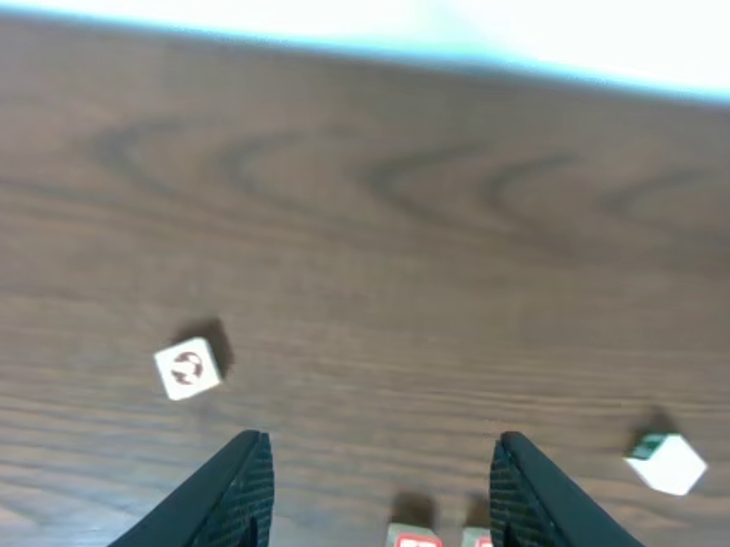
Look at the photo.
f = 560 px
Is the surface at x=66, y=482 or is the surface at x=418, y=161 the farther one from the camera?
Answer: Probably the surface at x=418, y=161.
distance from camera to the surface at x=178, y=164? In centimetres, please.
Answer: Roughly 42 centimeters.
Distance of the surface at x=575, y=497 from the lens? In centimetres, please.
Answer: That's 7 centimeters.
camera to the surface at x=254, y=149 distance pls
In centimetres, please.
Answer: The surface at x=254, y=149 sits about 43 centimeters away.
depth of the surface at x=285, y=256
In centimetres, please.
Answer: 41 centimeters from the camera.
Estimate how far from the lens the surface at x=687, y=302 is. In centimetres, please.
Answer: That's 45 centimeters.
